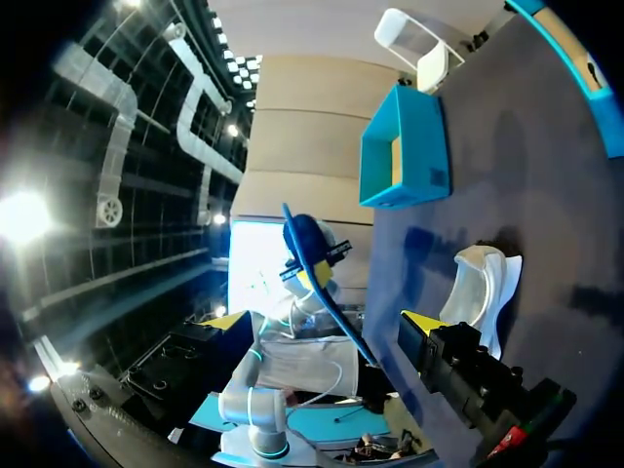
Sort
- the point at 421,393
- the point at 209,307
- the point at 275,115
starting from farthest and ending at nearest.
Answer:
the point at 209,307 > the point at 275,115 > the point at 421,393

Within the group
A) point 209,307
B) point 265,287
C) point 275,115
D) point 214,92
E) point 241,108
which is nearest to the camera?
point 265,287

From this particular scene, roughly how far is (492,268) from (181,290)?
6301 millimetres

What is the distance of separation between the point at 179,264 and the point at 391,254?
573.9 centimetres

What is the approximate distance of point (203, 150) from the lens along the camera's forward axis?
4.578 meters

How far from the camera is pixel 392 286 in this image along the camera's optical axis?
74.3 cm

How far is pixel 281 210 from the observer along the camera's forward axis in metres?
2.024

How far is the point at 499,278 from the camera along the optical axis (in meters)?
0.219

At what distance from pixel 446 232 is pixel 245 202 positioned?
1.973 m

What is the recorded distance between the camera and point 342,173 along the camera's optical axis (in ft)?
7.671

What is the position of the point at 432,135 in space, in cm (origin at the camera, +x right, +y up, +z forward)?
(26.7, 26.4, 41.8)

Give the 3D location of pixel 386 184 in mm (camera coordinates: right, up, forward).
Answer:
(244, 222, 785)

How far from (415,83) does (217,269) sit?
22.464 ft

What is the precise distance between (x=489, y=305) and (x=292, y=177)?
7.478 feet

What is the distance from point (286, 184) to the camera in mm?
2194

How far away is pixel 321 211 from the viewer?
2086 mm

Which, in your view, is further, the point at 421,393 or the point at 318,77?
the point at 318,77

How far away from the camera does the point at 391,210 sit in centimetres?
79.7

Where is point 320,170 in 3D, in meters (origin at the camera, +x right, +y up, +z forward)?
(-0.068, 0.817, 2.314)

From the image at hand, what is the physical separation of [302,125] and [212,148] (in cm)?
428.4

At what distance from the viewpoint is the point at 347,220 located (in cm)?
206.5

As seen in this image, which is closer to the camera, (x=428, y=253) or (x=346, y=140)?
(x=428, y=253)

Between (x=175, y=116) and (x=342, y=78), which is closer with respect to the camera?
(x=342, y=78)
